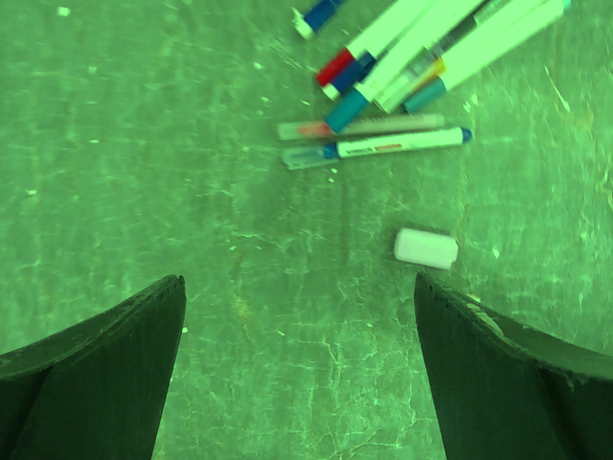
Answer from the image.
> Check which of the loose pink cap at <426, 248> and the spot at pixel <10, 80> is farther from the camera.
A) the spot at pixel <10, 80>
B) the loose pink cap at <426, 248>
A) the spot at pixel <10, 80>
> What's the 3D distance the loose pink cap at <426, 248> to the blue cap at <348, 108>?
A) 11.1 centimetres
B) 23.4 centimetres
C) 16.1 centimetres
A) 11.1 centimetres
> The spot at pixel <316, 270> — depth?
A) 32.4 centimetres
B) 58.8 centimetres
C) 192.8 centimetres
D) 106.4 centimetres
A) 32.4 centimetres
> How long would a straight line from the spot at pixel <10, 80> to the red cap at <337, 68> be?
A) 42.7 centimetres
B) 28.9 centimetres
B) 28.9 centimetres
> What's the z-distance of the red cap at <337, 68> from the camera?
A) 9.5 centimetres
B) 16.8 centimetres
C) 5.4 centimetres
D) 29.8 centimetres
D) 29.8 centimetres
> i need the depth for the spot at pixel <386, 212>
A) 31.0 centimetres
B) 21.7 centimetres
A) 31.0 centimetres
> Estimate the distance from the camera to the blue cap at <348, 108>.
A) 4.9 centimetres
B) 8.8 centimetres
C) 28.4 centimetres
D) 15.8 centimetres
C) 28.4 centimetres
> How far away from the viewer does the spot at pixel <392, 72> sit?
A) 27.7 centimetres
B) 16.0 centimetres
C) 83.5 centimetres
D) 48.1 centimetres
A) 27.7 centimetres
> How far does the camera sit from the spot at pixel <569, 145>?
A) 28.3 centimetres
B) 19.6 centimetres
A) 28.3 centimetres
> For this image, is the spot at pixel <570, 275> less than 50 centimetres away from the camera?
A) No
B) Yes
B) Yes
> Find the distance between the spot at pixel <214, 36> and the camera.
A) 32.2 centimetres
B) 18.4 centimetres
A) 32.2 centimetres
